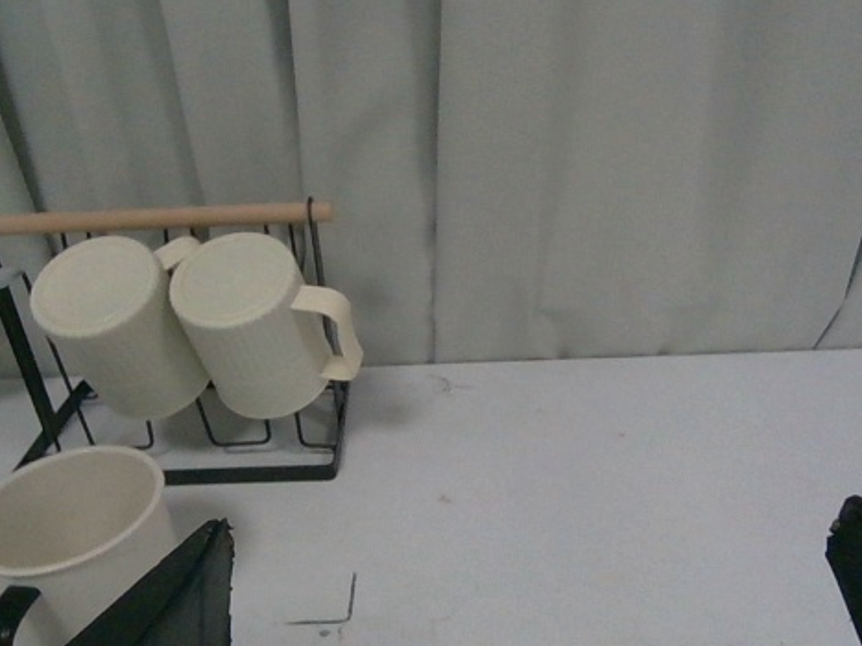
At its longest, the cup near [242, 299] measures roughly 12 centimeters.
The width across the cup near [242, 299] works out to 8 centimeters.
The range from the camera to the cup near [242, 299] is 41 centimeters.
